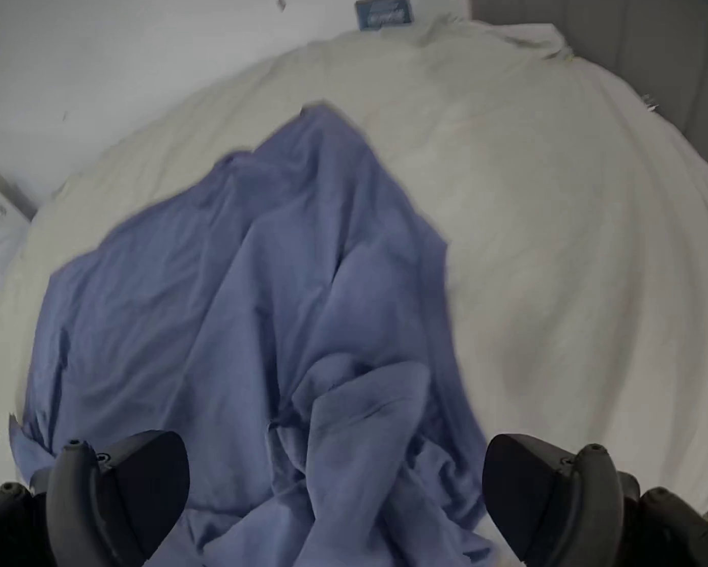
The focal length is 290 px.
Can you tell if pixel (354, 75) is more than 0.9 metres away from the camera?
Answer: no
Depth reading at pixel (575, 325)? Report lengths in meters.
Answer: 0.154 metres
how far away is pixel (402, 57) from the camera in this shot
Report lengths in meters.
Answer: 0.417 metres
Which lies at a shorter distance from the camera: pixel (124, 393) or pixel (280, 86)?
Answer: pixel (124, 393)
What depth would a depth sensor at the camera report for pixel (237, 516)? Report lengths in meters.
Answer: 0.137 metres
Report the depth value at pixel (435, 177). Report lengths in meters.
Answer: 0.243 metres
